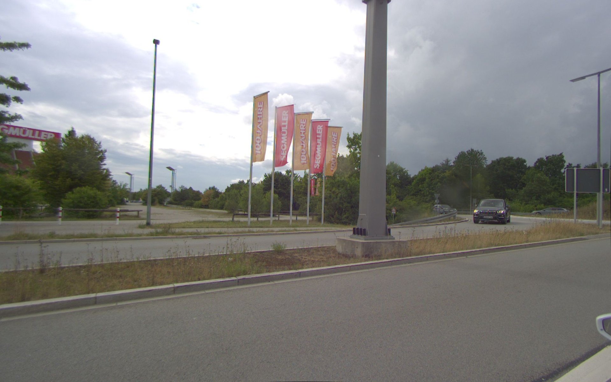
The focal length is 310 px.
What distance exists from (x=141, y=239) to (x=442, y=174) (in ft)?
233

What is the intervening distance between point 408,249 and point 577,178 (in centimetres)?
1296

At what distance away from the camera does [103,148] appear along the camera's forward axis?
34.7 m

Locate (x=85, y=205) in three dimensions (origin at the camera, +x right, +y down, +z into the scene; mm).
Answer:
(-16958, 896, 23883)

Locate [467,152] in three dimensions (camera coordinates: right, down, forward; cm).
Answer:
(3950, -967, 7772)

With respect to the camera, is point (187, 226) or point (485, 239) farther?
point (187, 226)

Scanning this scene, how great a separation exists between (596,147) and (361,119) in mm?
16660

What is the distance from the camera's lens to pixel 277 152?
21269 millimetres

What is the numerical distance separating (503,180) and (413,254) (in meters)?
80.7

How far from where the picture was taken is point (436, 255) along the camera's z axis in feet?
23.7

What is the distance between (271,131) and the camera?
21523 mm

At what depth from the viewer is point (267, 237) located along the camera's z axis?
10747mm

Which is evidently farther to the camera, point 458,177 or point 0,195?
point 458,177

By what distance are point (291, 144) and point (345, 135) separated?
45.2 feet

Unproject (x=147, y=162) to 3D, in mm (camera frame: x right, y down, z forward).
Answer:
(-7278, -1357, 14263)

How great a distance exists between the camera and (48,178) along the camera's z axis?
32922 millimetres

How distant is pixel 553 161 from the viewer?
7276 cm

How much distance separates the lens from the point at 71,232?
388 inches

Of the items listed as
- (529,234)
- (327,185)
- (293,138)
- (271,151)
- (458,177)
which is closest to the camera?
(529,234)

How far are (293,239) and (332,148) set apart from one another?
1675cm

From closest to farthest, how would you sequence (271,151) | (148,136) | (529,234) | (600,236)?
1. (529,234)
2. (600,236)
3. (148,136)
4. (271,151)

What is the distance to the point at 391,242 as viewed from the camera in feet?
25.0

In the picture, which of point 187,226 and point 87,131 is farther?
point 87,131
